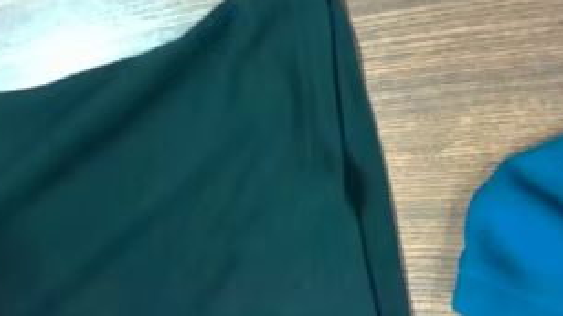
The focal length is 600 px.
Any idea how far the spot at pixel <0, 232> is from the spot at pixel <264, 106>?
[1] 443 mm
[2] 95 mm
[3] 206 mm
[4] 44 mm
3
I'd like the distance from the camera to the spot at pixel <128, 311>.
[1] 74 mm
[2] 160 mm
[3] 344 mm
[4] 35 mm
3
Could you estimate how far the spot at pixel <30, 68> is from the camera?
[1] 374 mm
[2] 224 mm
1
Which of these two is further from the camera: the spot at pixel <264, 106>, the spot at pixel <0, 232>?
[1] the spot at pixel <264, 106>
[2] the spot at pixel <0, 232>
2
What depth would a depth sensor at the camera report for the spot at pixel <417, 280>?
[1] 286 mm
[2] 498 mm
1
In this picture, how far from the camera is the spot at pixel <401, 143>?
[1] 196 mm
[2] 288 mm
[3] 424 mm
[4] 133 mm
2
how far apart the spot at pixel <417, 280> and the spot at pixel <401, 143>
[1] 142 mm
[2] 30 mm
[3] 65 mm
3
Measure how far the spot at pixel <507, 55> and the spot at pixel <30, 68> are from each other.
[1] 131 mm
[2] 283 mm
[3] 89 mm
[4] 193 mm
2
